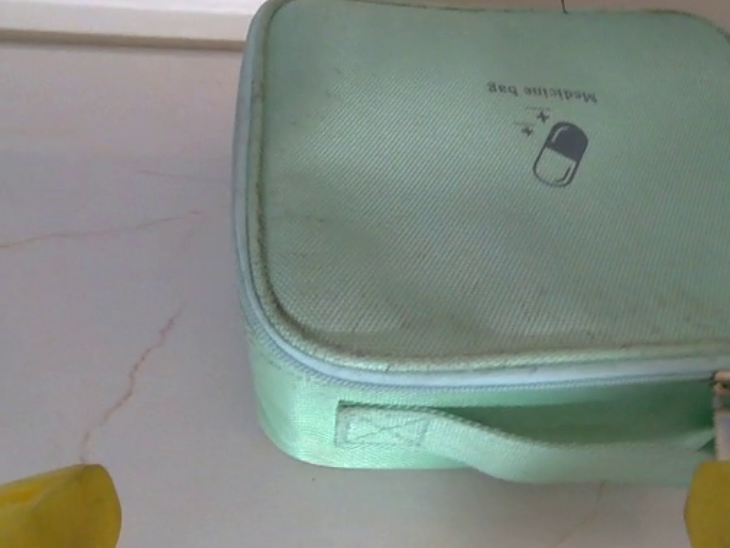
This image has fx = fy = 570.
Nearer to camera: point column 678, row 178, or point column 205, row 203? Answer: Point column 678, row 178.
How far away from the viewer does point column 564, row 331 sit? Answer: Approximately 16.8 centimeters.
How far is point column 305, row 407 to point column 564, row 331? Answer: Roughly 8.5 centimeters in a straight line.
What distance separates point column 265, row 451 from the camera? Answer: The camera is 22.8 centimeters from point column 265, row 451.
